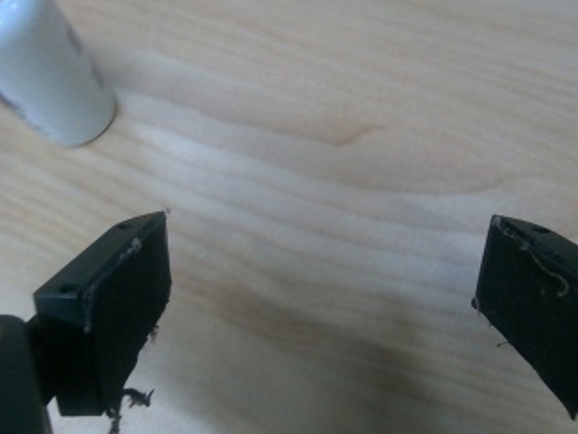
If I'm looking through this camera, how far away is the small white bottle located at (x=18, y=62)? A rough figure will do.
Roughly 10 cm.
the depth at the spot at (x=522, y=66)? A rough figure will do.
Roughly 16 cm.
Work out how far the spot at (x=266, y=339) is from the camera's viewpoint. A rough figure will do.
Roughly 12 cm.
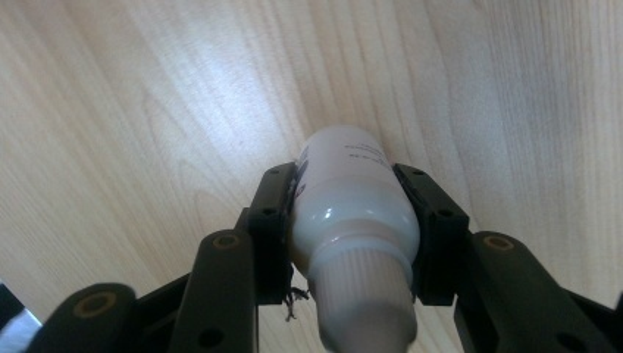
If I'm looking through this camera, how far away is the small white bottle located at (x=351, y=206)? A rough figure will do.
Roughly 7 cm.
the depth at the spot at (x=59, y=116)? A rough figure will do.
Roughly 13 cm.
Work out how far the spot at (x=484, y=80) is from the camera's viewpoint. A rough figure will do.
Roughly 12 cm.
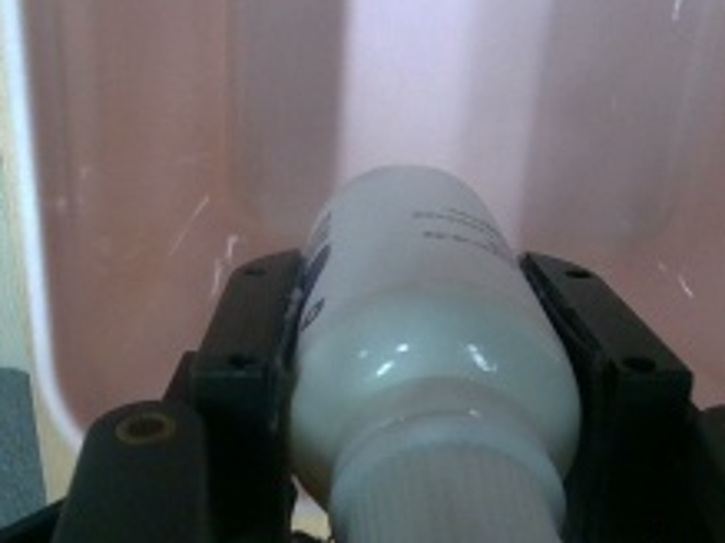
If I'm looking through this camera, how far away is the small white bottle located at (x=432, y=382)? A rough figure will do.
Roughly 8 cm.
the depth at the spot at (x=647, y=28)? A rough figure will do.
Roughly 21 cm.
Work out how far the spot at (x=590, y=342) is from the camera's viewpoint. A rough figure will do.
Roughly 8 cm.
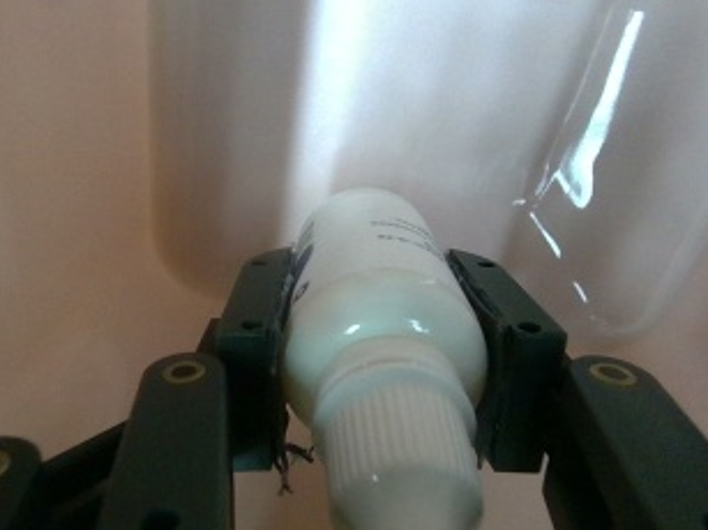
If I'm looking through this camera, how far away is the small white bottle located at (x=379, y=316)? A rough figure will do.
Roughly 8 cm.
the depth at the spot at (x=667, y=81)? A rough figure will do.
Roughly 12 cm.
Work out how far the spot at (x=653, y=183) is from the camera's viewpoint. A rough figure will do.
Roughly 13 cm.
